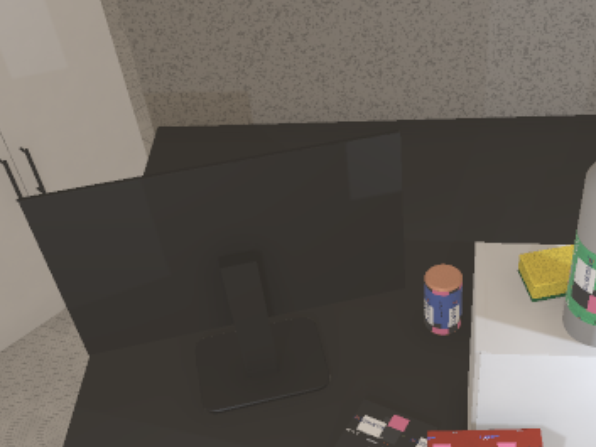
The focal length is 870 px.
- Which is the more faraway one, the can @ (443, 299) or the point at (97, 216)?
= can @ (443, 299)
- Would you say the point at (375, 54) sits under 3.4 m away from the camera? Yes or no?
= yes
- Which is nearer in depth, the point at (73, 166) or the point at (316, 371)?
= point at (316, 371)
